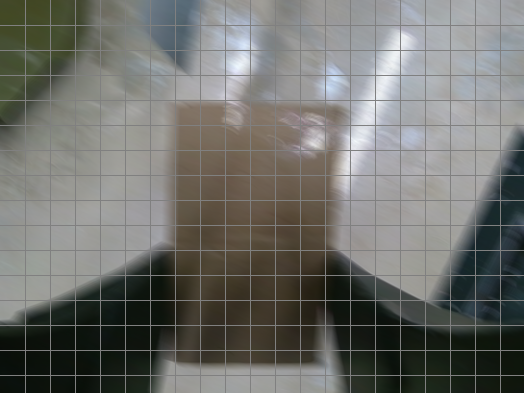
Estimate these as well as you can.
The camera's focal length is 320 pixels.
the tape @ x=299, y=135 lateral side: right
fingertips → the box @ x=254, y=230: 0.03 m
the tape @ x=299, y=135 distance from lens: 0.12 m
